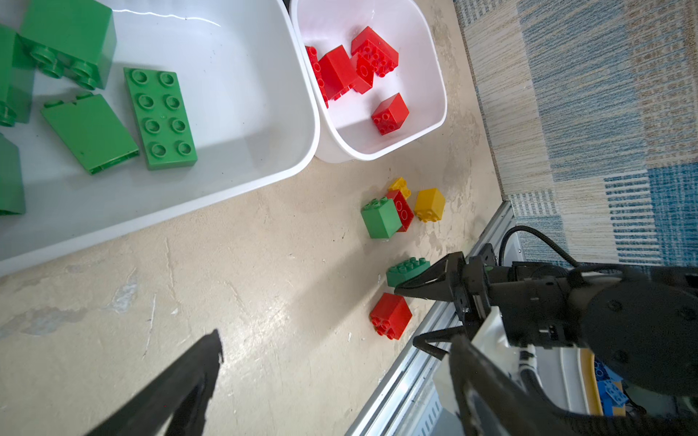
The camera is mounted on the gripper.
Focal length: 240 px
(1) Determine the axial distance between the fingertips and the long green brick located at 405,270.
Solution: approximately 0.203 metres
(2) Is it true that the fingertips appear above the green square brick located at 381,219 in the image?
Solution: no
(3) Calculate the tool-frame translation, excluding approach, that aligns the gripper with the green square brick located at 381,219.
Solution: 0.060 metres to the right, 0.059 metres down
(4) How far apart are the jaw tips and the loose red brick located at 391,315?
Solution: approximately 0.231 metres
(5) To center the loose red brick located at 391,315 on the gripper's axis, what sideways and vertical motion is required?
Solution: 0.072 metres to the right, 0.156 metres down
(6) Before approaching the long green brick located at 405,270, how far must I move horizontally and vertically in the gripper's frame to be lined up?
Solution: 0.099 metres to the right, 0.131 metres down
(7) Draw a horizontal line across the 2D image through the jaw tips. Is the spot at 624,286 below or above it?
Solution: above
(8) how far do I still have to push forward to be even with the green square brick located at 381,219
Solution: approximately 0.209 metres
